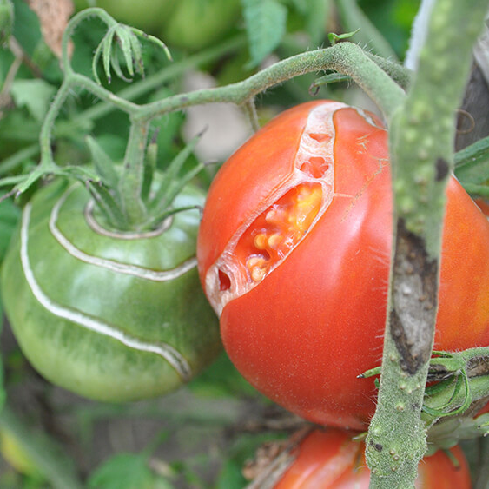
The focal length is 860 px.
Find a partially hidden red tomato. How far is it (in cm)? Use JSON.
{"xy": [340, 265], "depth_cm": 20.3}
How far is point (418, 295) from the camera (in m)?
0.176
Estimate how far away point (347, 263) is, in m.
0.202
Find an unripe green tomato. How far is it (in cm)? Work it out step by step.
Location: (107, 299)
Endpoints: (18, 233), (201, 368)
Size in the image = √((201 − 18)² + (368 − 233)²) = 227 px
True size ≈ 6.7 cm
Distance = focal length × true size ÷ size in the image = 860 × 6.7 ÷ 227 = 25.4 cm
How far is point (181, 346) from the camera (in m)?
0.257
